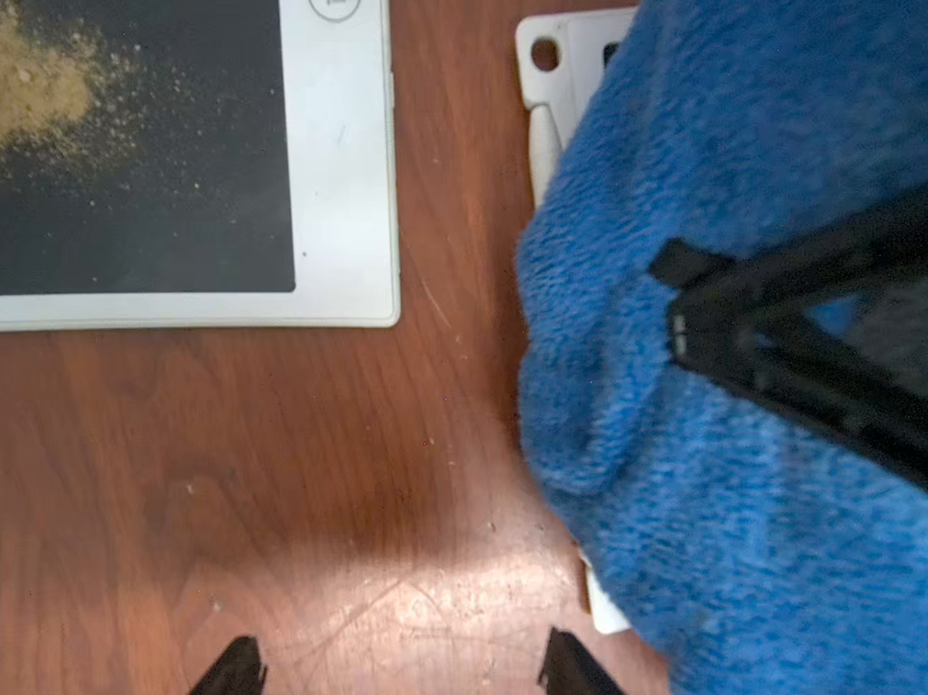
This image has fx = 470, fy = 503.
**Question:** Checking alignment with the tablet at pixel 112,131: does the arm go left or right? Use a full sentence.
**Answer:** The tablet at pixel 112,131 is positioned to the gripper's left.

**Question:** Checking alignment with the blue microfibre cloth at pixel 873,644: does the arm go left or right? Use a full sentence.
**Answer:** The blue microfibre cloth at pixel 873,644 is positioned to the gripper's right.

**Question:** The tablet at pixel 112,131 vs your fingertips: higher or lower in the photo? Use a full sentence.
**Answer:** The tablet at pixel 112,131 is higher in the photo.

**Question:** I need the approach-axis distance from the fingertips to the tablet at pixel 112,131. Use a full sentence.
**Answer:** Projected onto the approach axis, the distance from the fingertips to the tablet at pixel 112,131 comes to 3.0 inches.

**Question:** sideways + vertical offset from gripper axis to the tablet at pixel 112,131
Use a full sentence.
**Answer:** The gripper should go 3.0 inches to the left and 3.5 inches up.

